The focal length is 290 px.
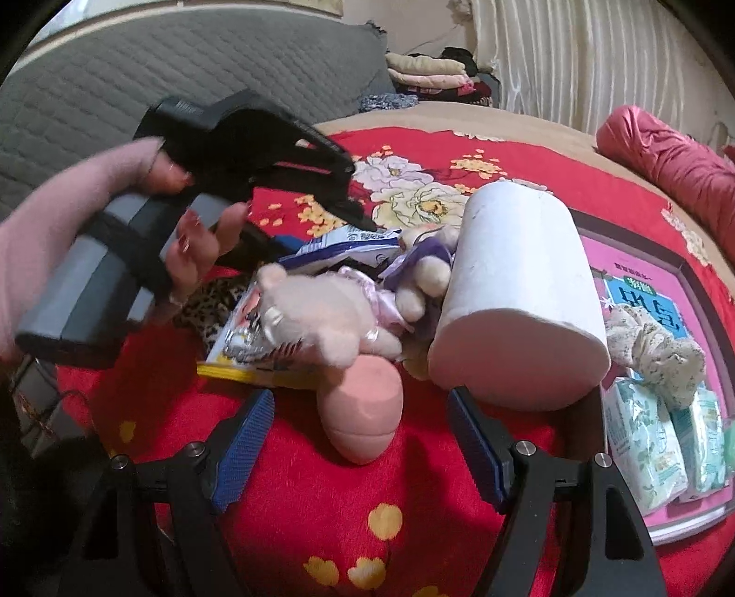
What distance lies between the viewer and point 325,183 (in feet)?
0.569

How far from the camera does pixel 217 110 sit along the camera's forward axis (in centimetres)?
10.6

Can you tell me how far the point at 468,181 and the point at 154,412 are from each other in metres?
0.457

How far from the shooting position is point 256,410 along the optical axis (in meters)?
0.093

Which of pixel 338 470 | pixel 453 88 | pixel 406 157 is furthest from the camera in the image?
pixel 453 88

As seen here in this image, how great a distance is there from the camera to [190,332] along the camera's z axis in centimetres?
18.9

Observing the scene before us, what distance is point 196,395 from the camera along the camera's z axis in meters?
0.151

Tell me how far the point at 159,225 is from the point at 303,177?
9.5 cm

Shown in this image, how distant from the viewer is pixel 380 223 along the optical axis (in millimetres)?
300

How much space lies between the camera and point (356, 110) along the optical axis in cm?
115.2

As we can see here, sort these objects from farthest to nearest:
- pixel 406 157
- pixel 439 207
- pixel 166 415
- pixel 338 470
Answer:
pixel 406 157 → pixel 439 207 → pixel 166 415 → pixel 338 470

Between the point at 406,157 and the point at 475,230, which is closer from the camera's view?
the point at 475,230

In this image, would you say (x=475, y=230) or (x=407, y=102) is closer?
(x=475, y=230)

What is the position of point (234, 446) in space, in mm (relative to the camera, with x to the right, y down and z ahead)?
(-41, 45, 72)

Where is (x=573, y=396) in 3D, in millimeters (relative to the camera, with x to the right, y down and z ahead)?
(107, 49, 114)

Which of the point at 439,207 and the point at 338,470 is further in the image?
the point at 439,207

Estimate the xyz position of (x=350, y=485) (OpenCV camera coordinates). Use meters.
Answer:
(-0.008, 0.087, 0.113)

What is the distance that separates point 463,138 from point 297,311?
24.47 inches

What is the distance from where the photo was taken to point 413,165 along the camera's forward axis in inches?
17.45

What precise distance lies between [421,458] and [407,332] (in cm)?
7.0

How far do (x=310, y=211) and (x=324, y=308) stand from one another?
0.777 feet

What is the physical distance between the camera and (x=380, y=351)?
0.133 meters

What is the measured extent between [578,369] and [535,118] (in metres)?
1.620
